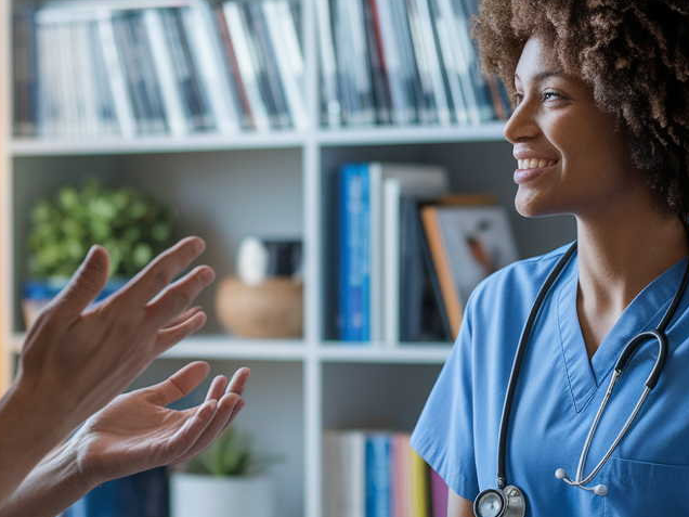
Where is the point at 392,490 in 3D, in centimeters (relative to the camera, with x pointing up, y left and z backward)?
(-49, -10, -267)

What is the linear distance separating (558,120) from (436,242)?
38.9 inches

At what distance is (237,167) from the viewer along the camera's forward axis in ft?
10.2

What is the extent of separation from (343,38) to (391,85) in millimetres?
145

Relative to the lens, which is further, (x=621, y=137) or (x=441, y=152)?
(x=441, y=152)

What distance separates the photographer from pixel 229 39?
9.26 feet

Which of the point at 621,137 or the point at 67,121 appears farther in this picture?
the point at 67,121

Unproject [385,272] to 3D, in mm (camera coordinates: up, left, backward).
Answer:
(-30, -85, -2665)

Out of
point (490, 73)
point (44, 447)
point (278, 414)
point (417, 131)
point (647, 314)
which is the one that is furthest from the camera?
point (278, 414)

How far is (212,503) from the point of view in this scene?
2.75 meters

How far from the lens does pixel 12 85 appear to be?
9.69 ft

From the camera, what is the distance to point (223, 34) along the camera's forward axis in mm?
2823

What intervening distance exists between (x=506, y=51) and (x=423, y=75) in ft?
2.73

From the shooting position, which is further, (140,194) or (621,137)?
(140,194)

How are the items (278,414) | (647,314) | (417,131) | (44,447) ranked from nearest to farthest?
(44,447) → (647,314) → (417,131) → (278,414)

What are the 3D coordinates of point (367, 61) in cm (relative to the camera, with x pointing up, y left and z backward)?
(42, -5, -269)

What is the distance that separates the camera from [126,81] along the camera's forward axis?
114 inches

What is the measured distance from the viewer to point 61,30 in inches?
115

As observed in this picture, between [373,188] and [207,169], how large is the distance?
630 mm

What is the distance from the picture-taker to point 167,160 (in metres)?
3.18

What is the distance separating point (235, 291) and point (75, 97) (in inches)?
24.1

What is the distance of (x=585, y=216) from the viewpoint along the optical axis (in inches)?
65.2

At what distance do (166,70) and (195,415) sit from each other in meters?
1.71
